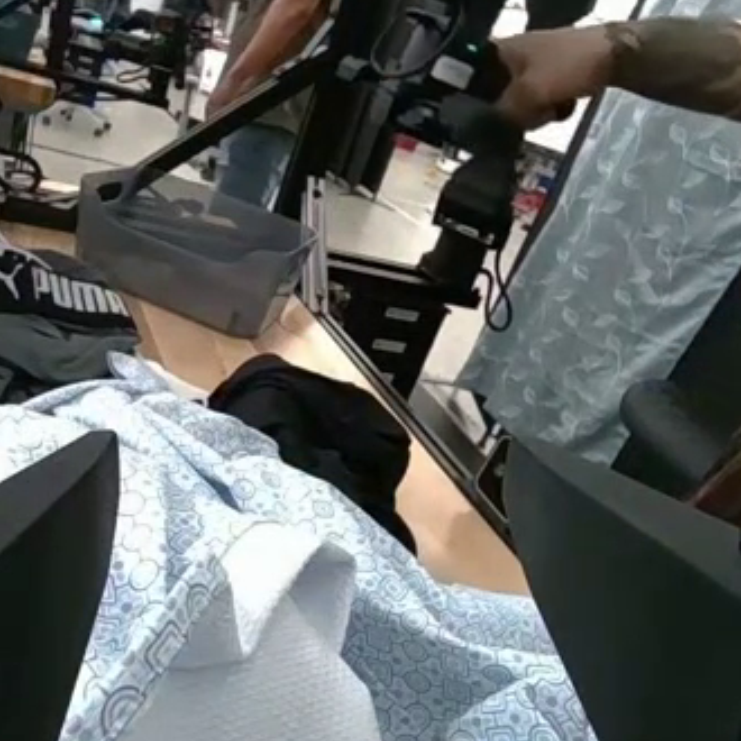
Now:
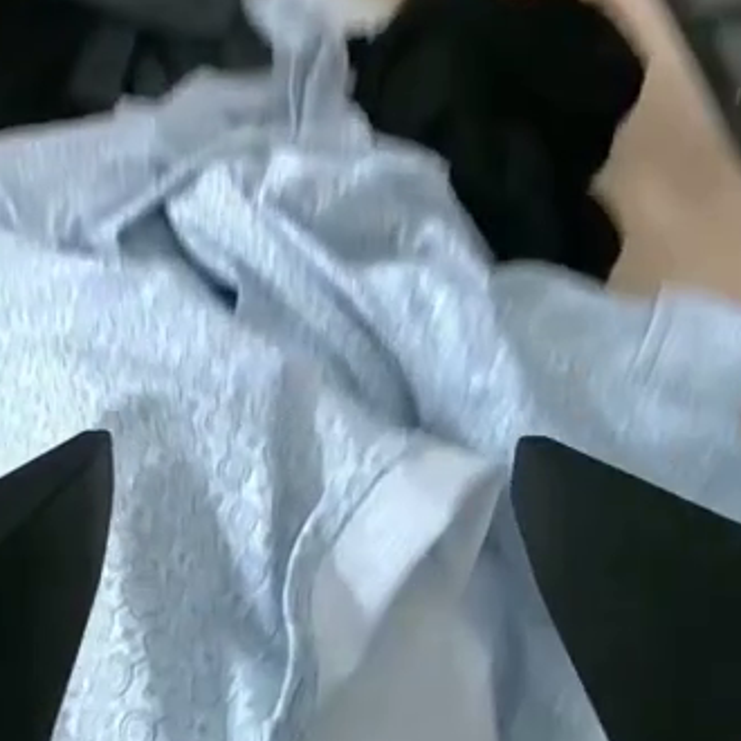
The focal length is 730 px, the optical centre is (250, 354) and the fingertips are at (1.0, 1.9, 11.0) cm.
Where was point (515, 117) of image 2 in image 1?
[321, 447]
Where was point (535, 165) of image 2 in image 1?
[341, 471]
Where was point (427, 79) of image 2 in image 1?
[254, 406]
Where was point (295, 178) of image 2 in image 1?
[166, 401]
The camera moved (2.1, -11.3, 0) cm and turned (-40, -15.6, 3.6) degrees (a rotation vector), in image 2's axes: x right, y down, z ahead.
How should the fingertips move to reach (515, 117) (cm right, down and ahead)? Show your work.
Same point in image 1: (321, 447)
Lens distortion: small
Corrected for the turn = (321, 447) rotated by (40, 15.6, -3.6) degrees = (565, -149)
Parallax in y = -149 - 117 = -266 px
Pixels from centre = -149 - 354 = -503 px
Depth = (focal length · move down - pixels from centre · move ahead) / parallax = (730 · (-11.3) - (-503) · 0) / (-266) = (-8249 - 0) / (-266) = -8249 / (-266) = 31.0 cm
Right of the camera ≈ 11.4 cm
Down from the camera ≈ -10.1 cm
Offset = (right, down, depth) - fingertips = (11.4, -10.1, 31.0) - (1.0, 1.9, 11.0) = (10.4, -12.0, 20.0) cm
Between the fingers? no
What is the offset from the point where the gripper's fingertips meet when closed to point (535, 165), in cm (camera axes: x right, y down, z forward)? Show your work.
Same point in image 1: (341, 471)
Lens distortion: small
Corrected for the turn = (341, 471) rotated by (40, 15.6, -3.6) degrees = (588, -117)
Parallax in y = -117 - 165 = -282 px
Pixels from centre = -117 - 354 = -471 px
Depth = (focal length · move down - pixels from centre · move ahead) / parallax = (730 · (-11.3) - (-471) · 0) / (-282) = (-8249 - 0) / (-282) = -8249 / (-282) = 29.3 cm
Right of the camera = (x - centre x) · depth / focal length = (535 - 250) · 29.3 / 730 = 11.4 cm
Down from the camera = (y - centre y) · depth / focal length = (165 - 354) · 29.3 / 730 = -7.6 cm
Offset = (right, down, depth) - fingertips = (11.4, -7.6, 29.3) - (1.0, 1.9, 11.0) = (10.4, -9.5, 18.3) cm
Between the fingers? no
